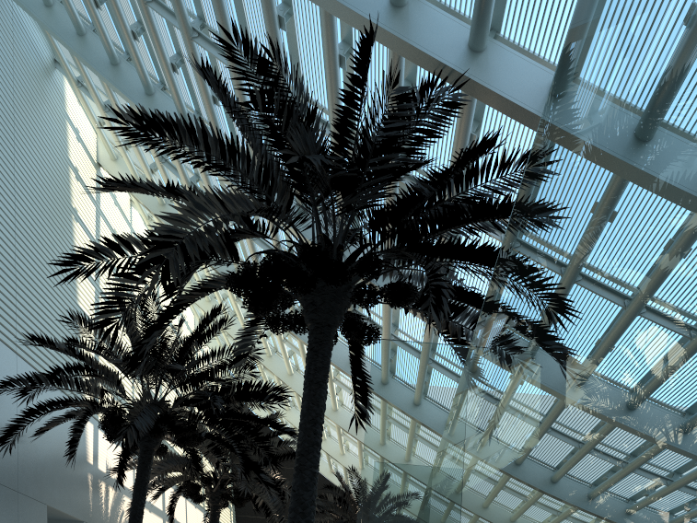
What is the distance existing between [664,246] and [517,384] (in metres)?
1.28

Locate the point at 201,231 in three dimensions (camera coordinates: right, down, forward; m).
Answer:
(-1.16, -0.22, 6.58)

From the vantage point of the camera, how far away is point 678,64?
119cm

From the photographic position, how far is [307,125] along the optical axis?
7.13 meters

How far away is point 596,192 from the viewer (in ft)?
5.31

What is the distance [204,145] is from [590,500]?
245 inches

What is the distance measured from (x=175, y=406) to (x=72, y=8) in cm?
777

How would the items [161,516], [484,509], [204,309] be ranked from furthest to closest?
1. [204,309]
2. [161,516]
3. [484,509]

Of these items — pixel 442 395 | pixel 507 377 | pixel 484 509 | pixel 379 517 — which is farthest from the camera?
pixel 442 395

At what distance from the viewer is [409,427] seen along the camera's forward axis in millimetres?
3950

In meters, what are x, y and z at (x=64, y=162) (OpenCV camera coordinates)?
(-6.55, -2.19, 19.81)

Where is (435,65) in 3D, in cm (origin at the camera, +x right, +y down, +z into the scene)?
(89, -195, 867)

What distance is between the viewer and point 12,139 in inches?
656

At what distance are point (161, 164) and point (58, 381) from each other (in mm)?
7732

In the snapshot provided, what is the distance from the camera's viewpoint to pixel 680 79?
1169 mm

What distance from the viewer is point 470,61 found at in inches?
337

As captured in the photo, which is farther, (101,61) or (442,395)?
(101,61)

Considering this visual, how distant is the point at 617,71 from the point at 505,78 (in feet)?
23.3

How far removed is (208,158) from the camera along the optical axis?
7340 millimetres

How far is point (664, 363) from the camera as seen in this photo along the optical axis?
107 centimetres

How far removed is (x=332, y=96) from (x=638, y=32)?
32.0ft

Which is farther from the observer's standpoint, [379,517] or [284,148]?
[284,148]

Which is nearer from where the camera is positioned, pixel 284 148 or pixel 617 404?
pixel 617 404
